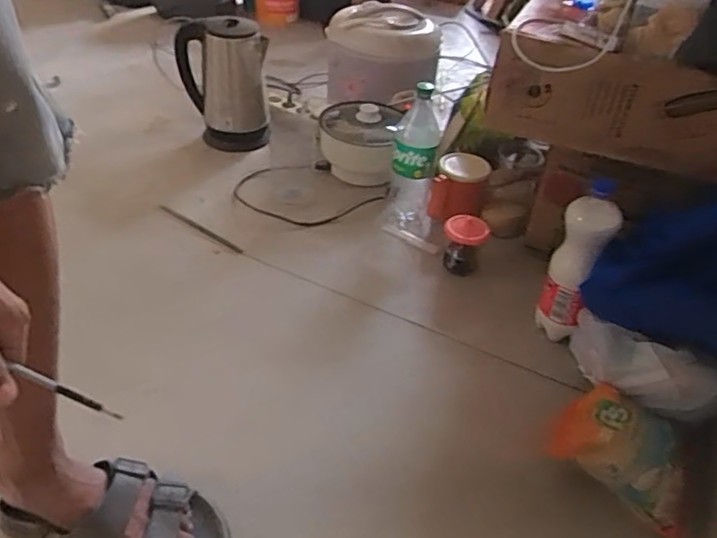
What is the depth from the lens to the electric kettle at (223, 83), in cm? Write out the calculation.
Opposite edges: (225, 15), (225, 151)
Real size across the view ≈ 30.3 cm
Size in pixels = 151 - 15 = 136 px
Focal length ≈ 590 px
Distance from the camera = focal length · real size / size in pixels = 590 · 30.3 / 136 = 131.4 cm
